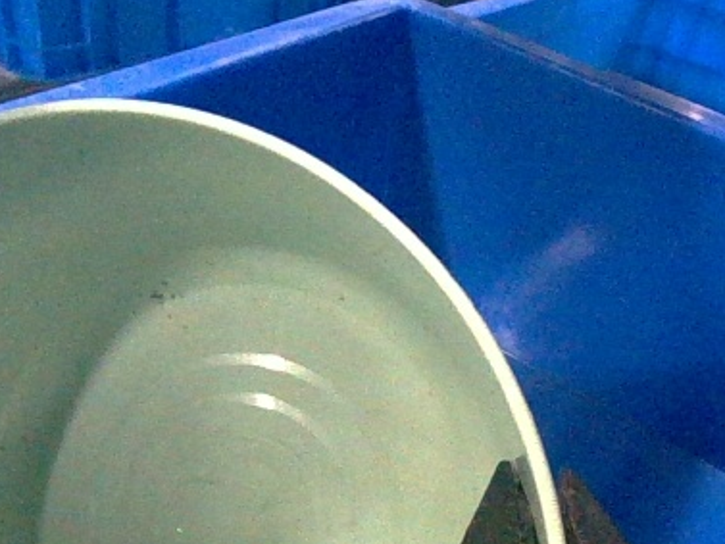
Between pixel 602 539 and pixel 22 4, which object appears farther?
pixel 22 4

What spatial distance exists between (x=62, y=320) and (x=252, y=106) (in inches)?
7.88

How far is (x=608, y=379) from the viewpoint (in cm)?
39.6

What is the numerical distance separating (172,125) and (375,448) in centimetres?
5.6

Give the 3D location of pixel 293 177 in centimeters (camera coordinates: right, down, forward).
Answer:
(-0.8, -1.1, 9.1)

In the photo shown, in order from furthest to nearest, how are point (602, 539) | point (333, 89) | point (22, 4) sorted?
point (22, 4) → point (333, 89) → point (602, 539)

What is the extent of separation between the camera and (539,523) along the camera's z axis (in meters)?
0.080

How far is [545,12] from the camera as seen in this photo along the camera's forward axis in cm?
52.7

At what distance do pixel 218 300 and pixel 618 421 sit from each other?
323mm

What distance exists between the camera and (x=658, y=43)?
2.332 feet

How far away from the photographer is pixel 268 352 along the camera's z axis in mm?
127

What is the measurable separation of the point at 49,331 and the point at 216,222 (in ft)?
0.125

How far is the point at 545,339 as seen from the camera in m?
0.410

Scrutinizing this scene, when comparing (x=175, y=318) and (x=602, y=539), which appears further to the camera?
(x=175, y=318)

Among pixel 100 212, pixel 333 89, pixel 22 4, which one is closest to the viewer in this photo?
pixel 100 212

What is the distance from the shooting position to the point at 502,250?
403 millimetres

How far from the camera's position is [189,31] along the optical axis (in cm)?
73.1

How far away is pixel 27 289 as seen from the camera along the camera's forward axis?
4.99 inches

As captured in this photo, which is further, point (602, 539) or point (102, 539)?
point (102, 539)

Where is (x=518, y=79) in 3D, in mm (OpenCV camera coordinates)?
(73, -90, 360)

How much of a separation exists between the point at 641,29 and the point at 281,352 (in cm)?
68.8

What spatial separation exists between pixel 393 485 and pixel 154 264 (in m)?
0.051

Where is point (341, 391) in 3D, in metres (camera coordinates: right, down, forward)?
(-0.003, 0.019, 0.122)
